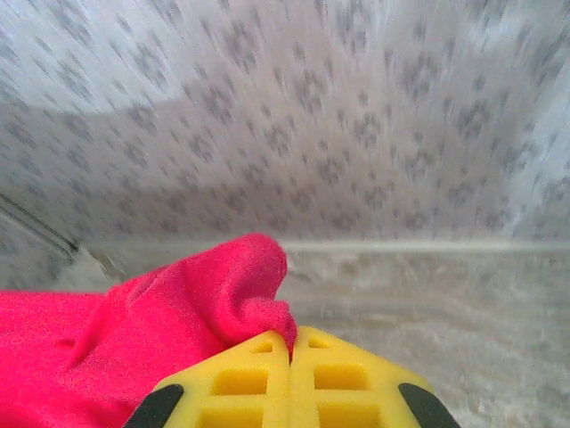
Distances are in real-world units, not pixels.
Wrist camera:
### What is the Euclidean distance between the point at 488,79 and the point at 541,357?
0.342 metres.

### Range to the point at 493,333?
0.457 metres.

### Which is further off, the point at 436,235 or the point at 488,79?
The point at 436,235.

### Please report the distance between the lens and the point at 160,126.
0.472 metres.

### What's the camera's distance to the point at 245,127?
0.448 metres.

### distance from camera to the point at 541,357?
0.427 metres.

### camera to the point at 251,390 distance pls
0.073 metres.

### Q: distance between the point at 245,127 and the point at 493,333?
0.425 metres.

